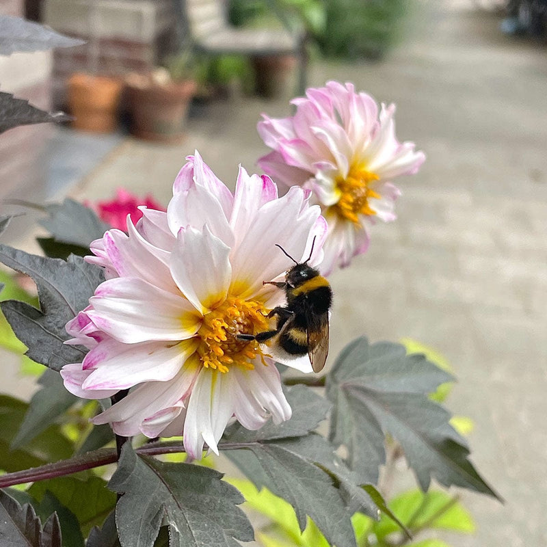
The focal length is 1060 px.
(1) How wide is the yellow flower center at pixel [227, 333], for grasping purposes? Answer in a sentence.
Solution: The yellow flower center at pixel [227, 333] is approximately 0.7 inches in width.
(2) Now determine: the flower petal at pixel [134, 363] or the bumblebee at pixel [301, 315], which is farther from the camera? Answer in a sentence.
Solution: Ranking the flower petal at pixel [134, 363] and the bumblebee at pixel [301, 315] by depth, the farther comes out as the bumblebee.
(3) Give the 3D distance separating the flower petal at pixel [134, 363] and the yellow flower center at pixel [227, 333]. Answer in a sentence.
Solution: The estimated distance from the yellow flower center at pixel [227, 333] to the flower petal at pixel [134, 363] is 0.9 inches.
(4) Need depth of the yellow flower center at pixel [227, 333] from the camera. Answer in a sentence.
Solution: The range from the camera to the yellow flower center at pixel [227, 333] is 8.4 inches.
